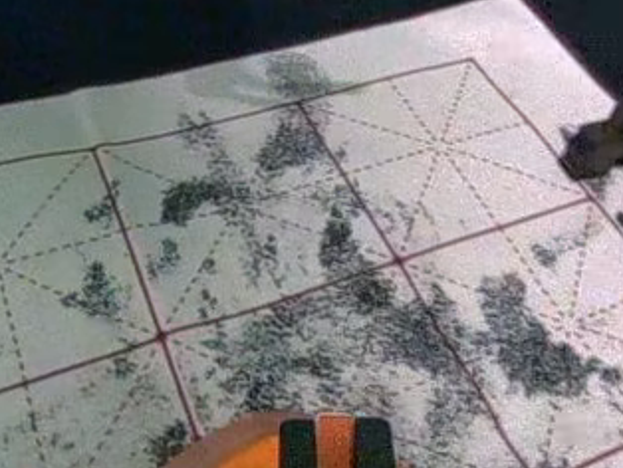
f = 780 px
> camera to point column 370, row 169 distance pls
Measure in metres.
It's about 0.344m away.
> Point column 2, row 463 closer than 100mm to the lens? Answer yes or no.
No
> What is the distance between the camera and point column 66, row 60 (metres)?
I'd estimate 0.369m.
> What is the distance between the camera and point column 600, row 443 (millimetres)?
The camera is 272mm from point column 600, row 443.
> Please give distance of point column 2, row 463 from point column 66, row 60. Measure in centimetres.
It comes to 19.7cm.
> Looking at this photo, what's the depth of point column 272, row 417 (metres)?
Its depth is about 0.254m.
